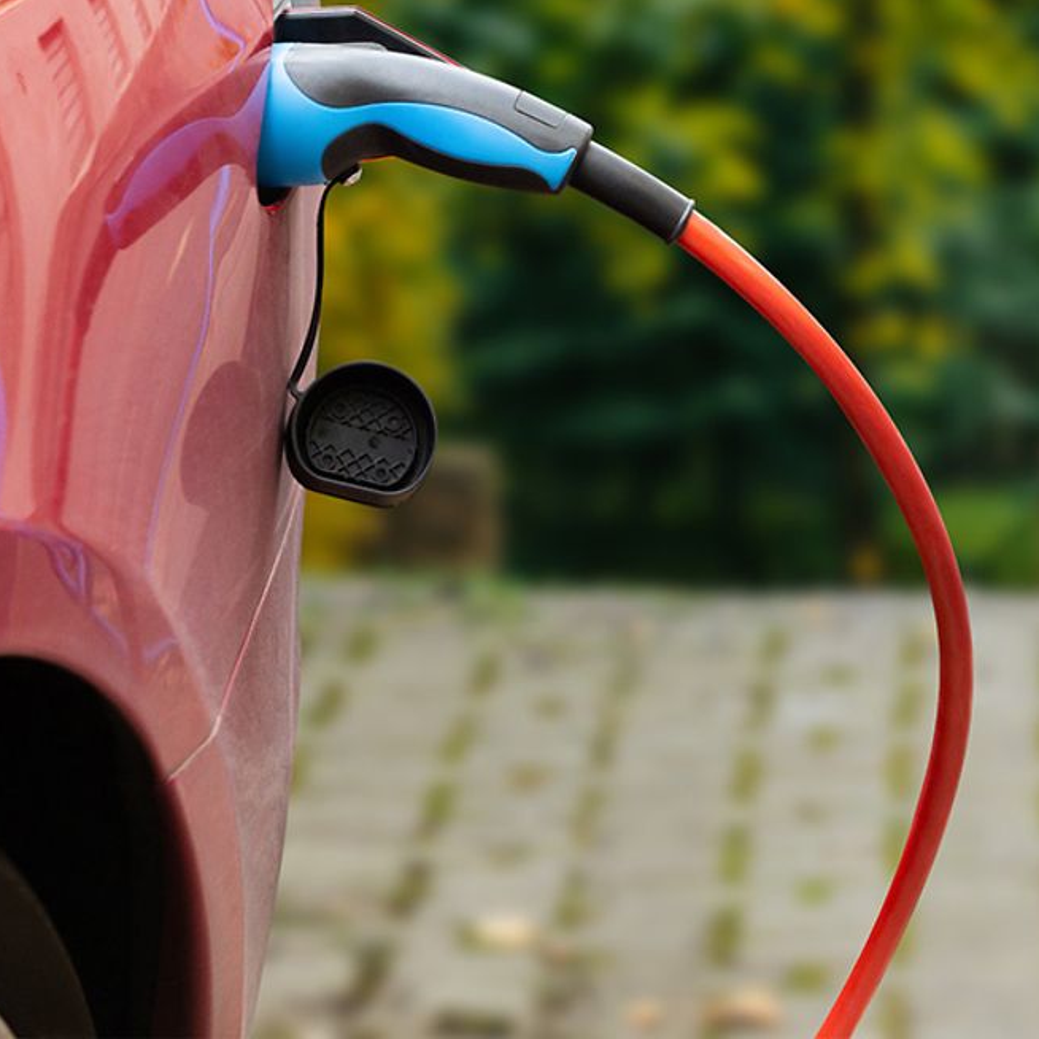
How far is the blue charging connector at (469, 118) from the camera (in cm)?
294.5
